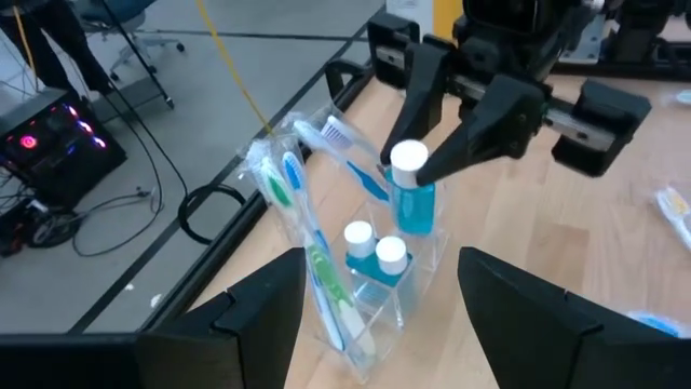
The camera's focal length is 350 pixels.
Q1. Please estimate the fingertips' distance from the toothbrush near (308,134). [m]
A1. Close to 0.151 m.

